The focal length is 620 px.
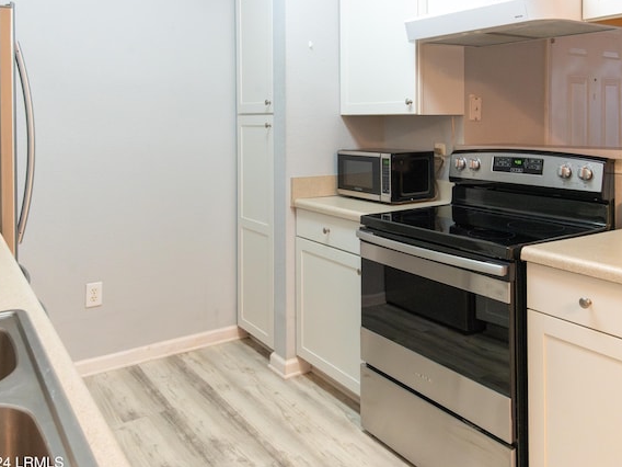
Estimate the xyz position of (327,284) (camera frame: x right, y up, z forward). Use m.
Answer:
(0.08, -0.23, 2.76)

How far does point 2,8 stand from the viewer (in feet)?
6.32

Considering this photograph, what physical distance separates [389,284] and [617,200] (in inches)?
32.8

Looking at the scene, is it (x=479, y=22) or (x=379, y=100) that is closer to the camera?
(x=479, y=22)

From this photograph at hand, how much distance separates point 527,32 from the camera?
2249mm

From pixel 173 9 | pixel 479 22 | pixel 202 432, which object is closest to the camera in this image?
pixel 479 22

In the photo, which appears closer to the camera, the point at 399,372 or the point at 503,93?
the point at 399,372

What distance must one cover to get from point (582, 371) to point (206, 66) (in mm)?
2378

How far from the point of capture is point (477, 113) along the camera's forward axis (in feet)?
9.03

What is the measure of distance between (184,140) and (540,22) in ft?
6.15

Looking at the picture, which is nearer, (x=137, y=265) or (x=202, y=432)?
(x=202, y=432)

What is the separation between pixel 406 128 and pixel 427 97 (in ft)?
1.74

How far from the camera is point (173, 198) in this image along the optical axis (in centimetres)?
322

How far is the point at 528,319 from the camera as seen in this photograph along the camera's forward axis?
1787 millimetres

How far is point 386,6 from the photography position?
2629 mm

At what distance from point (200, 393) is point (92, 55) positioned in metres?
1.66

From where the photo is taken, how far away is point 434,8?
240 centimetres

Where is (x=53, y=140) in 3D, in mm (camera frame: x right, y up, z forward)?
(-1189, 427, 2858)

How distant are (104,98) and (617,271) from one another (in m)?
2.38

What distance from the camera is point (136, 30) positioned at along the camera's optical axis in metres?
3.01

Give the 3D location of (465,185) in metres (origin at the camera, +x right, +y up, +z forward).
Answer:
(0.65, 0.20, 2.59)

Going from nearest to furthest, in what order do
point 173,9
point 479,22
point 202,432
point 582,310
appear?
point 582,310 < point 479,22 < point 202,432 < point 173,9

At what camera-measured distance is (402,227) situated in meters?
2.15
